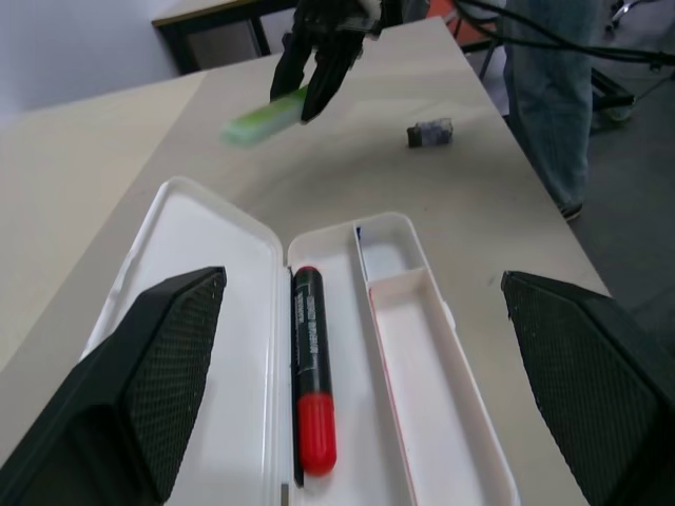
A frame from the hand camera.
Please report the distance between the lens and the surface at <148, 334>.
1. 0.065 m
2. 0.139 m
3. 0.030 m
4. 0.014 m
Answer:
1. 0.065 m
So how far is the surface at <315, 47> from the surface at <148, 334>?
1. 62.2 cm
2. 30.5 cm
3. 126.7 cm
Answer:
2. 30.5 cm
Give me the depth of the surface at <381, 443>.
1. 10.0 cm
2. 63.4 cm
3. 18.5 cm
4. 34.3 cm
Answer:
3. 18.5 cm
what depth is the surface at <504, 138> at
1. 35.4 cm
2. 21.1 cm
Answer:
1. 35.4 cm
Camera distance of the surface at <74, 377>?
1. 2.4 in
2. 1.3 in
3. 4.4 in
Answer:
1. 2.4 in
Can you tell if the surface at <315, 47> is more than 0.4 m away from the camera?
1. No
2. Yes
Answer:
1. No
